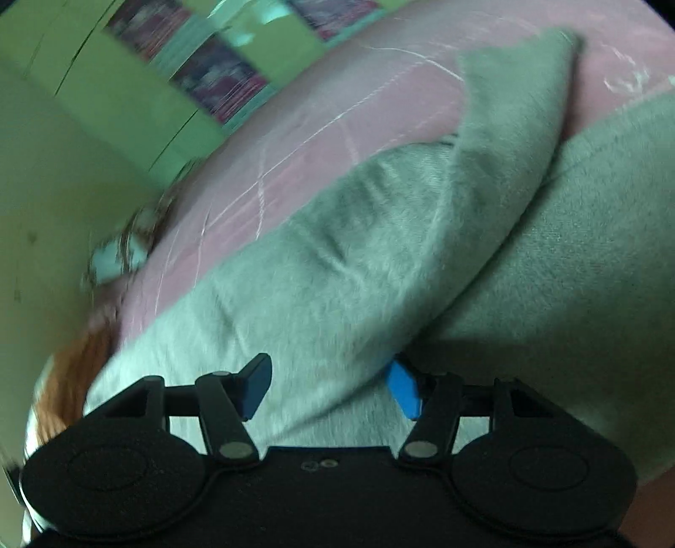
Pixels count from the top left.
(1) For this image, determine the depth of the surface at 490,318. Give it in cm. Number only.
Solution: 15.1
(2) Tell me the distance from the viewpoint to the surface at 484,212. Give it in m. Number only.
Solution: 0.157
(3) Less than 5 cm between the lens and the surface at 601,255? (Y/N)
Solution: N
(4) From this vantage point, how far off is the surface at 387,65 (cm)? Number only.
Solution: 46.9
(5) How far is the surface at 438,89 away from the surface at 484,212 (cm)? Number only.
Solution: 25.5
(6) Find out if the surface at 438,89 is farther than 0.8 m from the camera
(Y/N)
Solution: N
